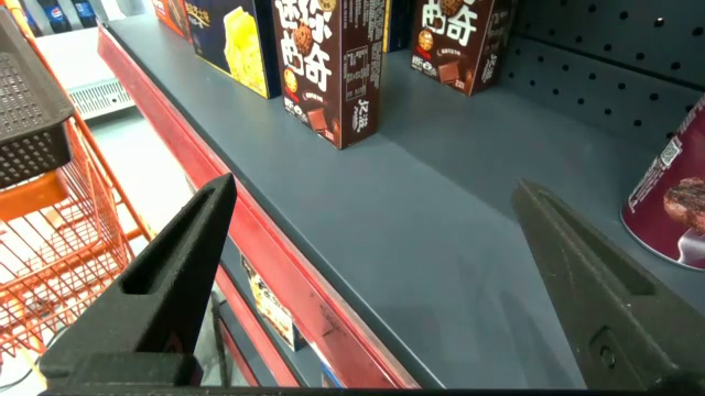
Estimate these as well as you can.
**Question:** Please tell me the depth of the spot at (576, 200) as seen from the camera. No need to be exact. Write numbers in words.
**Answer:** two hundred eighty millimetres

